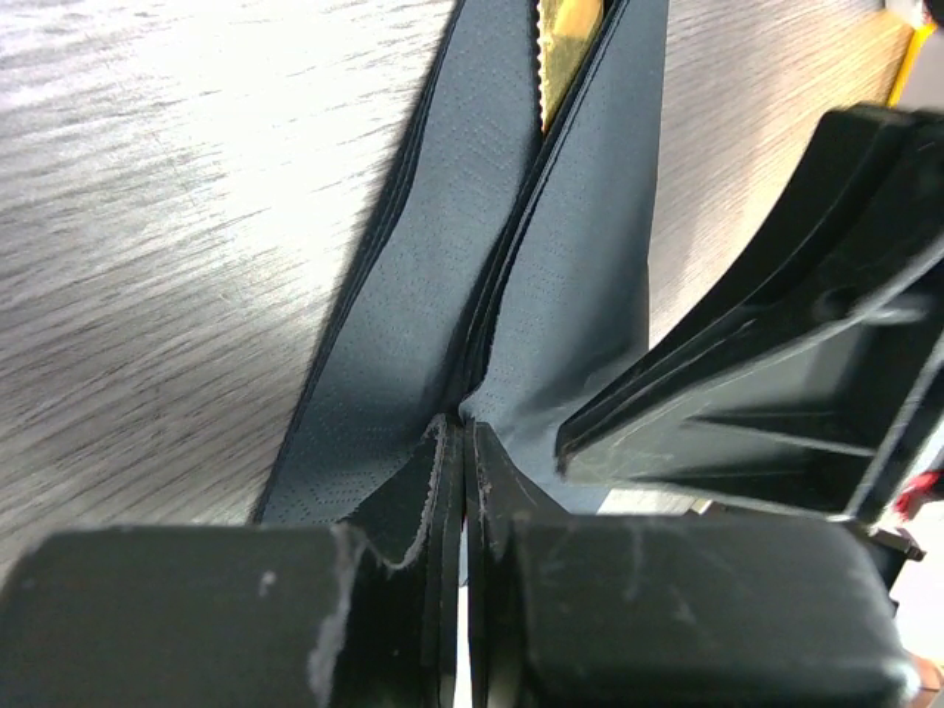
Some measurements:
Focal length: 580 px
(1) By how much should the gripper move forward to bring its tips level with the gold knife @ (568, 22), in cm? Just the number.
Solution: 5.0
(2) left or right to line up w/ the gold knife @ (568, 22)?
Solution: right
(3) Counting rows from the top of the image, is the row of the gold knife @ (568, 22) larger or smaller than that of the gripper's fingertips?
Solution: smaller
